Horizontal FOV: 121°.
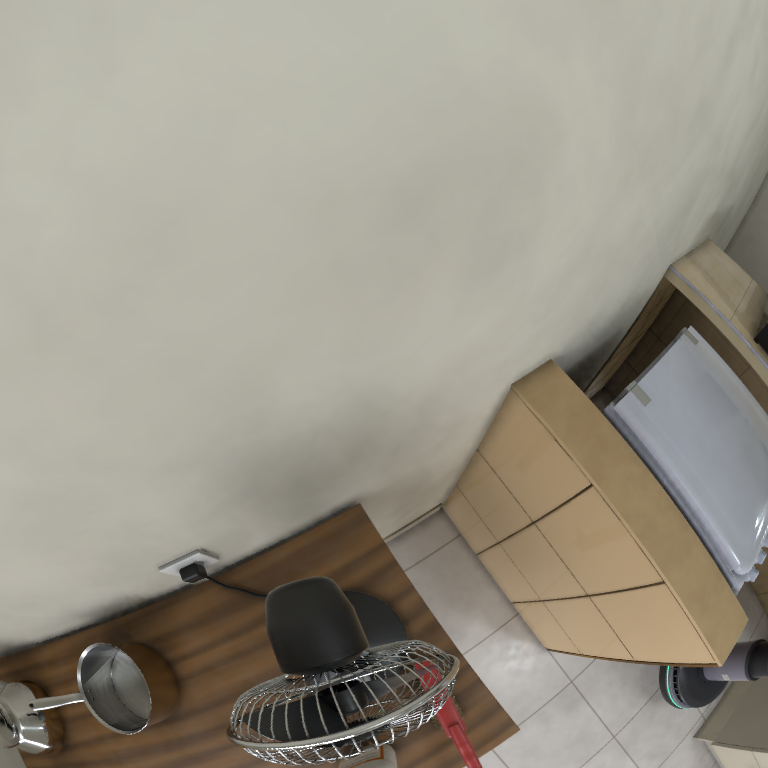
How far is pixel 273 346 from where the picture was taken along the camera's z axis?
271 mm

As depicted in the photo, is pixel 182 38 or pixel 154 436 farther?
pixel 154 436

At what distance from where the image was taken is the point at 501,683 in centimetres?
101.5

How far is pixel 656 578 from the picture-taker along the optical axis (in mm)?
480

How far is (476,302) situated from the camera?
0.388 meters

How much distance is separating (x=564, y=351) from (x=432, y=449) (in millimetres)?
377

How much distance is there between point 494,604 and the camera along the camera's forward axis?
120.7 cm

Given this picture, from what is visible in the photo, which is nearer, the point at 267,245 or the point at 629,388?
the point at 267,245

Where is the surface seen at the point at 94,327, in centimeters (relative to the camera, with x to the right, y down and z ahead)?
(-17.2, -3.4, 16.7)

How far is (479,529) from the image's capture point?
1.177 meters

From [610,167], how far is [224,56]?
419 mm

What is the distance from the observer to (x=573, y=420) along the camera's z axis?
64.5 centimetres

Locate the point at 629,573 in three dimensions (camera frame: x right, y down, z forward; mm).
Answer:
(496, 383, 549)

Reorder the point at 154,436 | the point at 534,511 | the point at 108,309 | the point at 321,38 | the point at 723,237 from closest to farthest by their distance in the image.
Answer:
1. the point at 321,38
2. the point at 108,309
3. the point at 154,436
4. the point at 534,511
5. the point at 723,237

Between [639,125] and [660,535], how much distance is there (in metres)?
0.670

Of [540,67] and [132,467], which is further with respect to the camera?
[132,467]

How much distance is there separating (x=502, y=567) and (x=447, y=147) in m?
1.289

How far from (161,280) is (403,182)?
0.544 ft

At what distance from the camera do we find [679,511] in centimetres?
52.6

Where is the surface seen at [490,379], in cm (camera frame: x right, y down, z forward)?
(18.1, -0.8, 60.1)

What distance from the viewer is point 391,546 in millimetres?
1349

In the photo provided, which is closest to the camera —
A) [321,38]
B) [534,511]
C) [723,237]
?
[321,38]

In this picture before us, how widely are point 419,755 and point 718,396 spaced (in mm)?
1015
